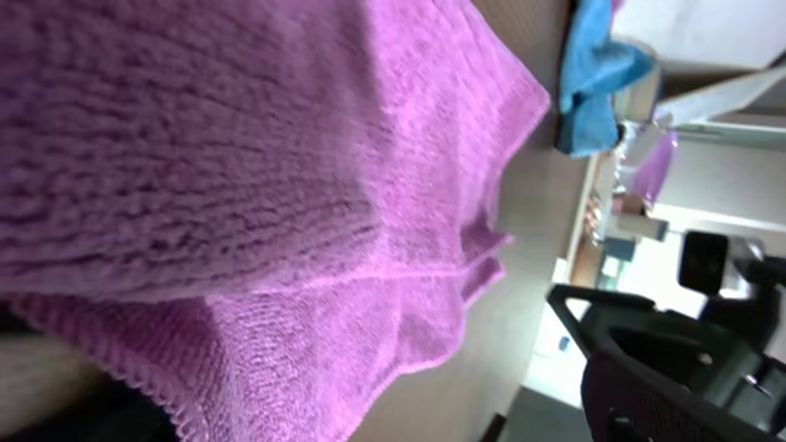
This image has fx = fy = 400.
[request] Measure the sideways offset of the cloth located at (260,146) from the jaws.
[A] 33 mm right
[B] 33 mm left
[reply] [B] 33 mm left
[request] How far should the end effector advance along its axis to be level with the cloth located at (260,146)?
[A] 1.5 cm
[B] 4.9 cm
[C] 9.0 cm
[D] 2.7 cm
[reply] [D] 2.7 cm
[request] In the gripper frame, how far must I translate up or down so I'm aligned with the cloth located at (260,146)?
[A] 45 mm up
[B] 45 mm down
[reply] [A] 45 mm up
